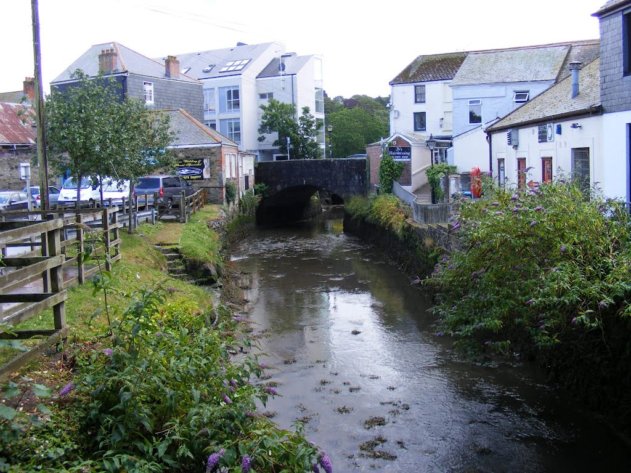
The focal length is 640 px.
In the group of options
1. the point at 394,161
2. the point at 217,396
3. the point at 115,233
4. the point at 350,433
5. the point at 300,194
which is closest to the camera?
the point at 217,396

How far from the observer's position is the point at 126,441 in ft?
18.8

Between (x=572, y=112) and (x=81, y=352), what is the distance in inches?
553

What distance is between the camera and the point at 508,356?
13.1 meters

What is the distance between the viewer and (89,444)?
5758 millimetres

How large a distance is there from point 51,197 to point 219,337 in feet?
78.4

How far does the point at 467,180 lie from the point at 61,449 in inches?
1007

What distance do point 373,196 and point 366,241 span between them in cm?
416

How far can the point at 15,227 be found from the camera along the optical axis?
9.37m

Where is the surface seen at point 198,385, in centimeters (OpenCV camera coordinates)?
(-117, 148, 634)

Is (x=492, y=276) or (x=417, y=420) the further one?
(x=417, y=420)

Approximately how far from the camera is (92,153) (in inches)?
687

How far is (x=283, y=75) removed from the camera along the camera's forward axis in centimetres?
5472

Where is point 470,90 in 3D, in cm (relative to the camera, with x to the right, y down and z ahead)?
(905, -854, 3725)

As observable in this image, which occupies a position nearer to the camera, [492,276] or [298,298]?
[492,276]

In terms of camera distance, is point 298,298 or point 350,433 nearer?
point 350,433

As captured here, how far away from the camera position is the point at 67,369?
725cm

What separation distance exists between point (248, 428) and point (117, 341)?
165cm

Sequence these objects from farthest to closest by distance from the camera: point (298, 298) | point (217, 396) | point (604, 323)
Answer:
point (298, 298), point (604, 323), point (217, 396)

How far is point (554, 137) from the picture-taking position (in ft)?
61.1

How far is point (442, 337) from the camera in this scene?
15266 millimetres

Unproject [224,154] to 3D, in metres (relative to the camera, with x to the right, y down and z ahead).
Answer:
(-4.74, -4.26, 33.31)

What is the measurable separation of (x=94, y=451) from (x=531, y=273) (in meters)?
6.02
